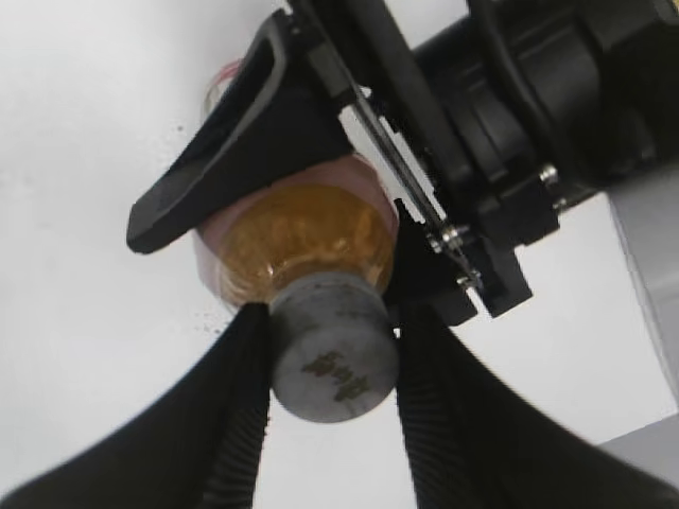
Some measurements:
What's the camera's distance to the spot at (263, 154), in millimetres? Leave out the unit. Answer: 126
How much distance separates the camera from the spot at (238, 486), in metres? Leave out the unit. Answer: 0.082
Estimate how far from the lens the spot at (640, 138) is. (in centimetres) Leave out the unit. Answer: 12.1
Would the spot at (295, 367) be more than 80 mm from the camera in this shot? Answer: yes
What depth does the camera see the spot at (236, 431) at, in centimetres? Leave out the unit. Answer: 8.0
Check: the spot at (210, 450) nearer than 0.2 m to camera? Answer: yes
